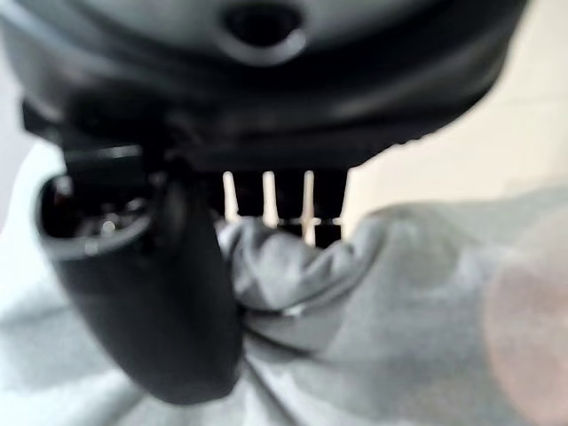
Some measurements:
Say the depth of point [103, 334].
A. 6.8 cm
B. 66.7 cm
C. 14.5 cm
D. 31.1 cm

A. 6.8 cm

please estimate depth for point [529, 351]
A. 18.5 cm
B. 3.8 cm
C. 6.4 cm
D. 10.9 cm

D. 10.9 cm

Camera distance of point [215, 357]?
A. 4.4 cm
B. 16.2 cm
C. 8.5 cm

C. 8.5 cm

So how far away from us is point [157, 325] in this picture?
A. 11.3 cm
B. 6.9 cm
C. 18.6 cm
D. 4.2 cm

B. 6.9 cm

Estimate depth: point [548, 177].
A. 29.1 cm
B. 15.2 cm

A. 29.1 cm

